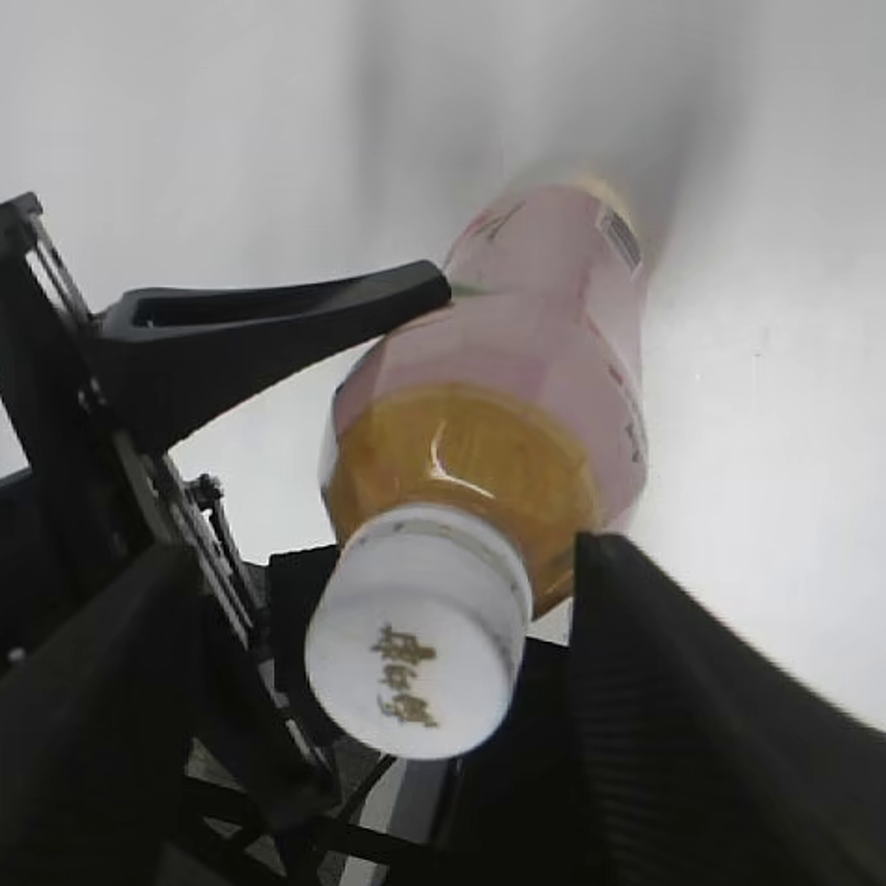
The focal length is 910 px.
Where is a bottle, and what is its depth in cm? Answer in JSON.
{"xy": [485, 433], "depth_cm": 16.1}
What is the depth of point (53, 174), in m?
0.412
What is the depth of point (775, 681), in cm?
8.4
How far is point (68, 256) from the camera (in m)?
0.423
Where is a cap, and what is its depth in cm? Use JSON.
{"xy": [415, 642], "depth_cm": 12.9}
